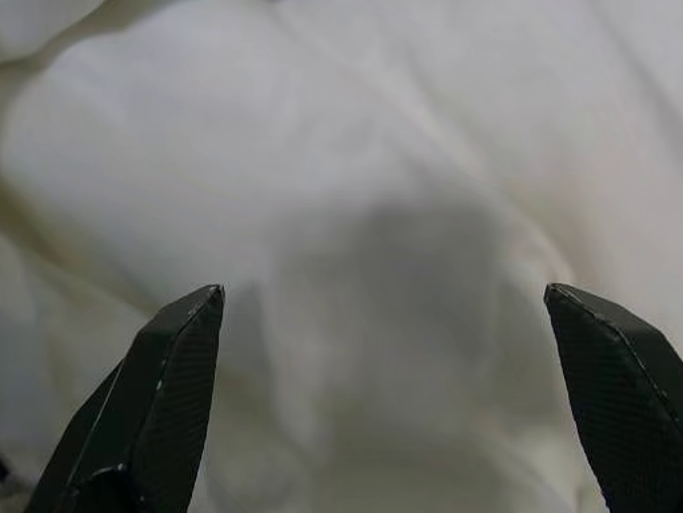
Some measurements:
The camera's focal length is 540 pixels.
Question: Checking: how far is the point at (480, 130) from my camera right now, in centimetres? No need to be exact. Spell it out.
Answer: Fourteen centimetres.

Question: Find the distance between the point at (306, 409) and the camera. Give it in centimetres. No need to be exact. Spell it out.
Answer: Fourteen centimetres.

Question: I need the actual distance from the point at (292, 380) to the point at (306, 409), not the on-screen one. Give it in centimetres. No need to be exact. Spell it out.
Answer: One centimetre.

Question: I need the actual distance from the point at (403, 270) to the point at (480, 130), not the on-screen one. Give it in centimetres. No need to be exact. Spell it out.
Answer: Four centimetres.

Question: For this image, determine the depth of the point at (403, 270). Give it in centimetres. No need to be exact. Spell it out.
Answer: Fourteen centimetres.

